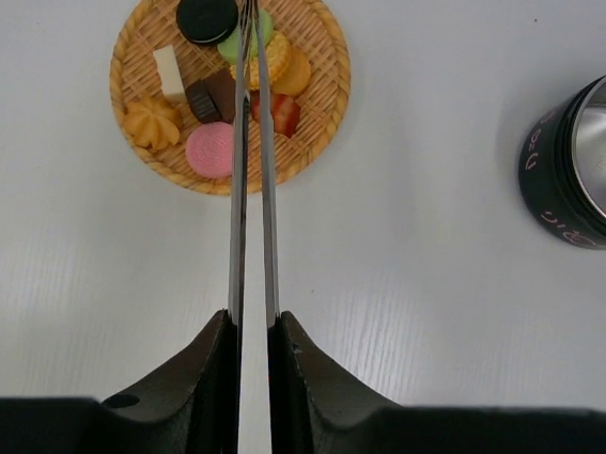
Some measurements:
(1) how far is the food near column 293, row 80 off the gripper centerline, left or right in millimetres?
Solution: Approximately 26 mm to the right.
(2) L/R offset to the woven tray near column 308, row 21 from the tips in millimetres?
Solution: Looks like 38 mm to the right.
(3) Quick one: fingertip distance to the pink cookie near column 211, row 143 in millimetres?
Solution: Distance is 189 mm.
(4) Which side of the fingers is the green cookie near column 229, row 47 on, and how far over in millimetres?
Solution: Estimate: 20 mm to the left.
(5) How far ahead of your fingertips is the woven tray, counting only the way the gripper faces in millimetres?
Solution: Estimated 255 mm.
